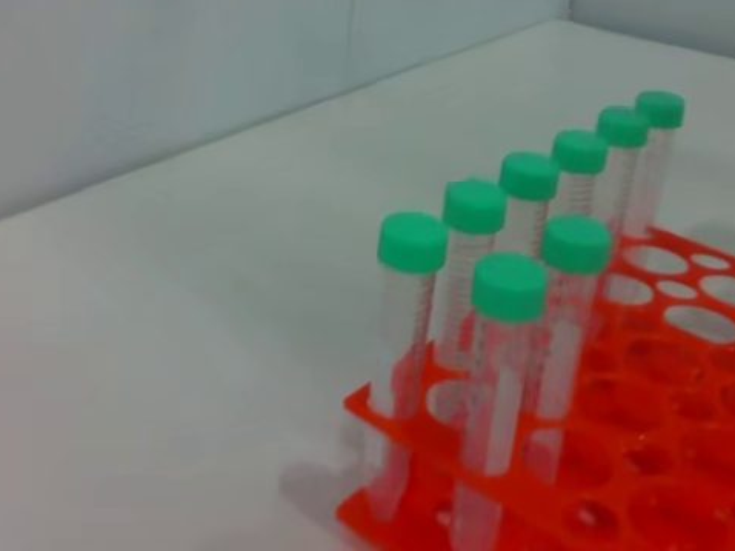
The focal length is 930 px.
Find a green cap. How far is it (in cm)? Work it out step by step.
Position in the image: (511, 280)
Edges: (472, 288), (545, 288)
Span in pixels = 545 - 472 = 73 px
Actual span ≈ 2.0 cm
Depth = focal length * actual span / span in pixels = 930 * 2.0 / 73 = 25.5 cm
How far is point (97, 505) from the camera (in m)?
0.329
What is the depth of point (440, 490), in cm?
31.7
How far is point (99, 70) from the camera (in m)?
0.529
